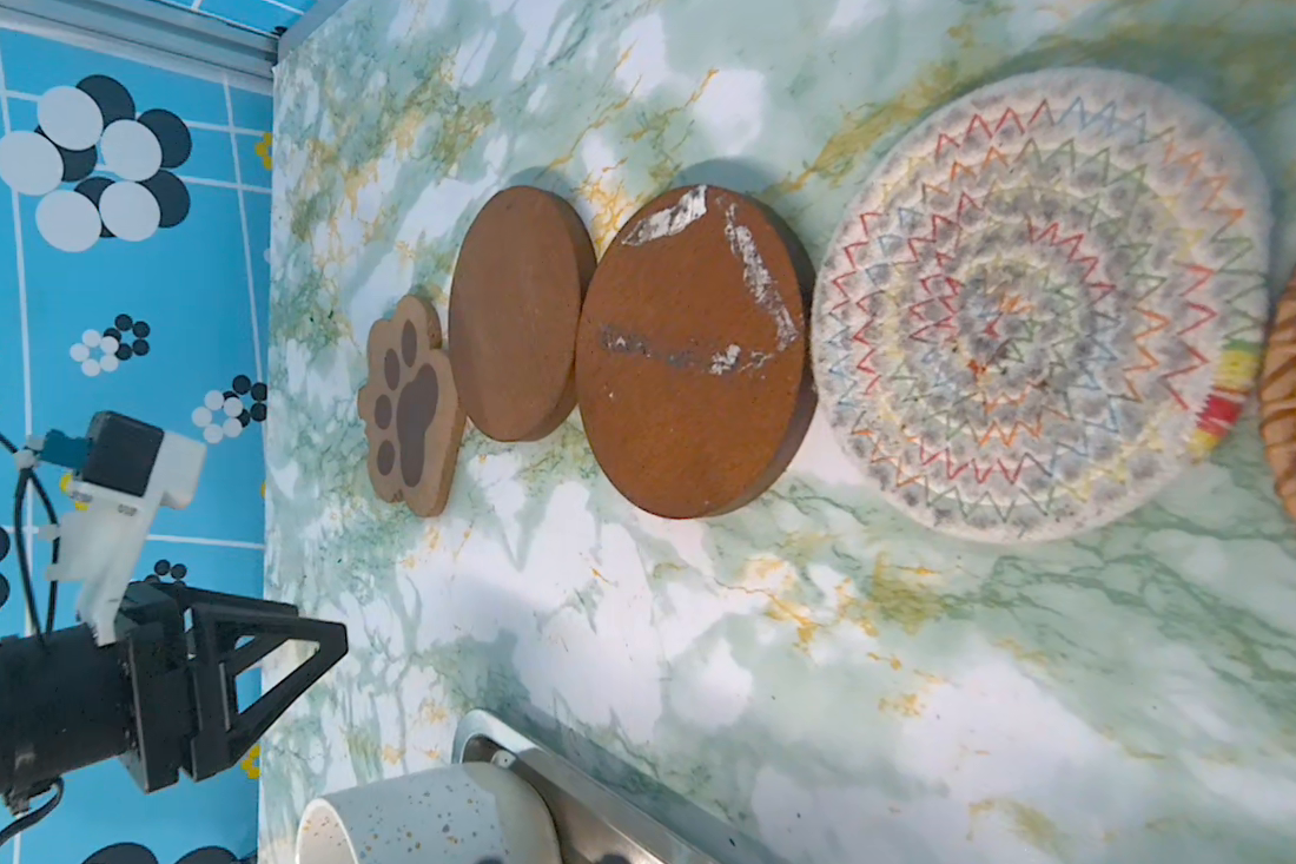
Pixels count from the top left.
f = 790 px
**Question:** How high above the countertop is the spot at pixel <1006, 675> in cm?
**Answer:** 0.0

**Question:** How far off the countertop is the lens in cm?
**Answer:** 21.5

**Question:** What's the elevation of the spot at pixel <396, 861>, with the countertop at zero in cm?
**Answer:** 8.2

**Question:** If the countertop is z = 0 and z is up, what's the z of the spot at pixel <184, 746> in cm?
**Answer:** 13.9

